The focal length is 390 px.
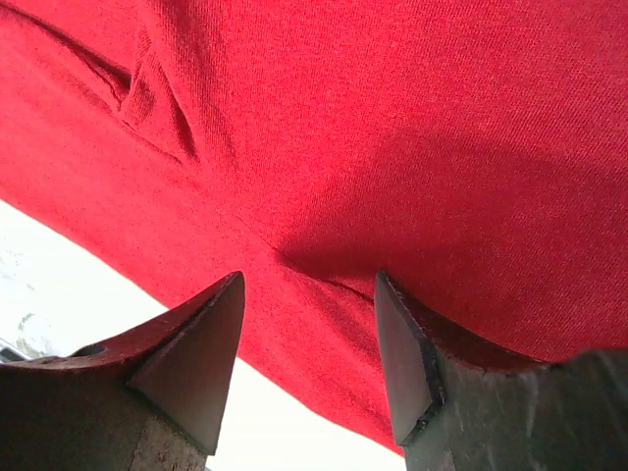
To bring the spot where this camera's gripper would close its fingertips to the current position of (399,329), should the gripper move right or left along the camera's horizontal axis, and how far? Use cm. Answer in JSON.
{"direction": "right", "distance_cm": 2.6}

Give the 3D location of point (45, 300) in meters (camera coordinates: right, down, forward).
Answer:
(-0.243, 0.059, 0.336)

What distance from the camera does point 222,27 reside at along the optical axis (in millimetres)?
124

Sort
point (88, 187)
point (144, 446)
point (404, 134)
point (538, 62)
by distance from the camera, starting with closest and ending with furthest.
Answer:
point (144, 446)
point (538, 62)
point (404, 134)
point (88, 187)

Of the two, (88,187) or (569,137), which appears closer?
(569,137)

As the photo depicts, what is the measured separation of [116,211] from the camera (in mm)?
207

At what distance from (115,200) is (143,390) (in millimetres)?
164

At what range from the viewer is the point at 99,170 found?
0.653 ft

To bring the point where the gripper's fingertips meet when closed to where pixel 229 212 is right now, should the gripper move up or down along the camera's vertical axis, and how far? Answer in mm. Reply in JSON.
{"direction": "up", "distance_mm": 28}

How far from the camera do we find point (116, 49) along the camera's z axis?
0.505 feet

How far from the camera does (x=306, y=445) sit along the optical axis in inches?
9.91

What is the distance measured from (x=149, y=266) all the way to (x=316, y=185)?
12.7 cm

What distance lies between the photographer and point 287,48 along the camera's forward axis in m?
0.119

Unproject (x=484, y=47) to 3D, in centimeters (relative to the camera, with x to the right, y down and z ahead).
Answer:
(4.1, -4.7, 9.6)

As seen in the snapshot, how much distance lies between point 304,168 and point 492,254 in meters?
0.068

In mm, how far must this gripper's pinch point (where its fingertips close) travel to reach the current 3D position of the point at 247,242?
36

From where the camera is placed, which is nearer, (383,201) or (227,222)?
(383,201)

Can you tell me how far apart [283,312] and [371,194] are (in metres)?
0.078

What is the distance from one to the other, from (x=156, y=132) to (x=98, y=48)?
0.042 metres

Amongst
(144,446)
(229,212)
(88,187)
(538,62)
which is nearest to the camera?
(144,446)

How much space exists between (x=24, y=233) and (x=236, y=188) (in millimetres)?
225

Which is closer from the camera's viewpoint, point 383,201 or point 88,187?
point 383,201

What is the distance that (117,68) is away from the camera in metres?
0.160

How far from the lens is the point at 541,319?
0.119 metres

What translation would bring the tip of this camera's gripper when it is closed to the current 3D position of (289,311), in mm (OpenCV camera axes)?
(-9, 17, 27)

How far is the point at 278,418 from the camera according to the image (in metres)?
0.249

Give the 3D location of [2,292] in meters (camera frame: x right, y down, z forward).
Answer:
(-0.321, 0.060, 0.382)
